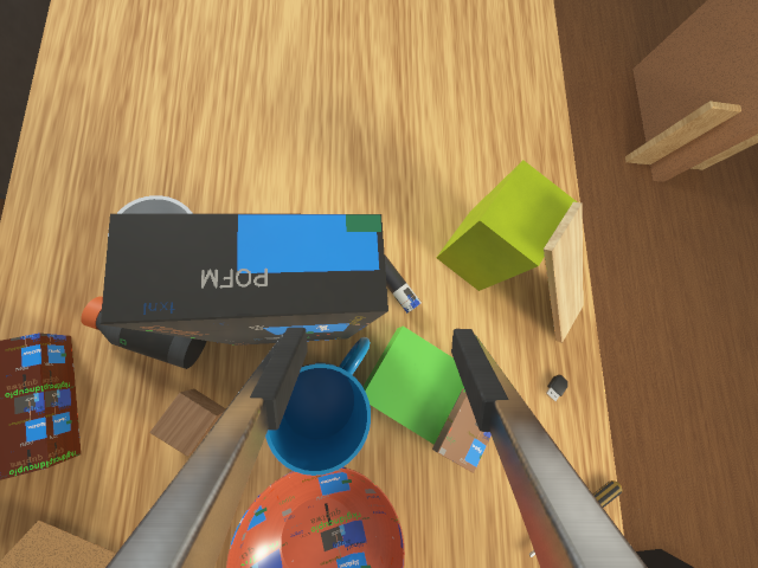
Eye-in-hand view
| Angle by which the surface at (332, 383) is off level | 0 deg |
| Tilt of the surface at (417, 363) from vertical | 90 deg |
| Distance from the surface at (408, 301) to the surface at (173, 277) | 11 inches |
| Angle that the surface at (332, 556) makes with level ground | 0 deg |
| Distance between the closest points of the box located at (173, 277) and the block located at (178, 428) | 2 inches |
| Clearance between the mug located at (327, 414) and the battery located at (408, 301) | 3 inches |
